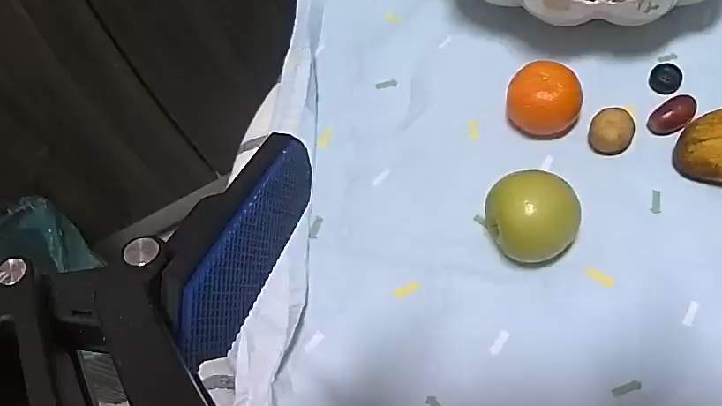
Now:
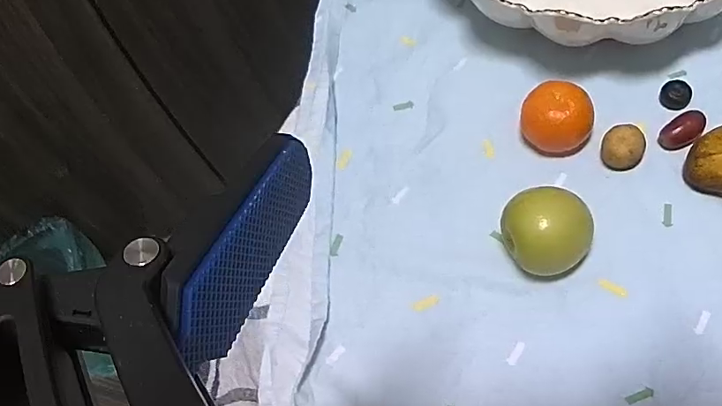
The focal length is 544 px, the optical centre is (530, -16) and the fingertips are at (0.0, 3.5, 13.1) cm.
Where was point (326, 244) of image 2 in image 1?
[305, 227]
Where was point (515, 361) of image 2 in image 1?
[498, 351]
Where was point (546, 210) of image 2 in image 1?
[532, 195]
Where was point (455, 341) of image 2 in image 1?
[437, 329]
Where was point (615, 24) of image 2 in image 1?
[606, 4]
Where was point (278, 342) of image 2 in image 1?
[256, 329]
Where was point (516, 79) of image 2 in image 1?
[503, 59]
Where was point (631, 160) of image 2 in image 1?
[620, 144]
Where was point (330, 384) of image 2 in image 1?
[308, 373]
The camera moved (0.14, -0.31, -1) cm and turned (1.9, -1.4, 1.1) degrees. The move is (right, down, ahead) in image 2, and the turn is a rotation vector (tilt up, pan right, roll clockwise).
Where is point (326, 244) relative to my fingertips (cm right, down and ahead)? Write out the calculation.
Match in image 1: (305, 227)
Lens distortion: too large to triangulate
Depth by eye ~ 27.7 cm
Right of the camera ~ -12.0 cm
Down from the camera ~ 15.3 cm
From the fingertips = (right, down, depth) - fingertips = (-12.0, 15.3, 27.7) - (0.0, 3.5, 13.1) = (-12.0, 11.8, 14.6) cm
Between the fingers? no
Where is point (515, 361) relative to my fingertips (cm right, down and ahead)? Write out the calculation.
Match in image 1: (498, 351)
Lens distortion: too large to triangulate
Depth by eye ~ 22.4 cm
Right of the camera ~ -0.8 cm
Down from the camera ~ 18.8 cm
From the fingertips = (right, down, depth) - fingertips = (-0.8, 18.8, 22.4) - (0.0, 3.5, 13.1) = (-0.8, 15.3, 9.3) cm
Between the fingers? no
